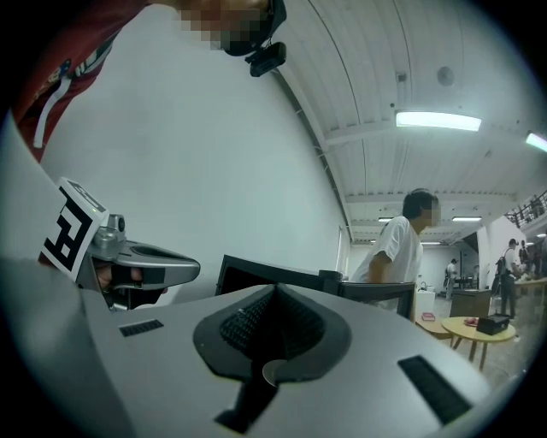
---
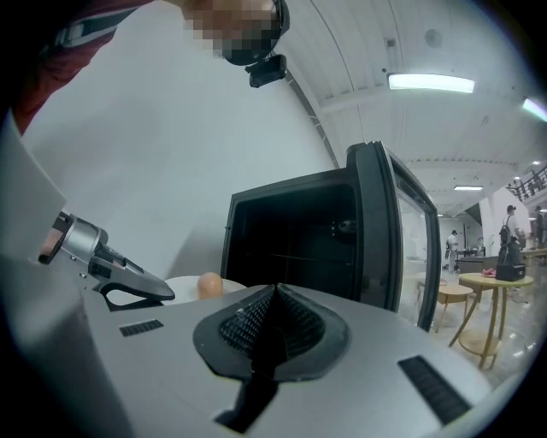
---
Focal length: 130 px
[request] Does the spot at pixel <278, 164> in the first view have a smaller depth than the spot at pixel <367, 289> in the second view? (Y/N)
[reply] N
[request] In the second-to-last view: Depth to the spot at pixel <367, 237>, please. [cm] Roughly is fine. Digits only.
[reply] 473
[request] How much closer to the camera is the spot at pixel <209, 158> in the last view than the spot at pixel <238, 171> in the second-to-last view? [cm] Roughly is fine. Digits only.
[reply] 26
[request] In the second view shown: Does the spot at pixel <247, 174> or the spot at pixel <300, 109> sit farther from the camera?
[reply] spot at pixel <300, 109>
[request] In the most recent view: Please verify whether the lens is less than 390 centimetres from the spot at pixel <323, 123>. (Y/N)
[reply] Y
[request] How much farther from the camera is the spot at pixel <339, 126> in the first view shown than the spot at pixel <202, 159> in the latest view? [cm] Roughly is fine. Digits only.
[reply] 124
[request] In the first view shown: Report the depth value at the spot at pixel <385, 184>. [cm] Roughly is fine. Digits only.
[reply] 283
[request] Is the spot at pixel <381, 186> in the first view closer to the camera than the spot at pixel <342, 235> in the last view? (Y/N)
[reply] N
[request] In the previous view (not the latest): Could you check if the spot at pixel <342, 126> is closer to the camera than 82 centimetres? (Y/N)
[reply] N
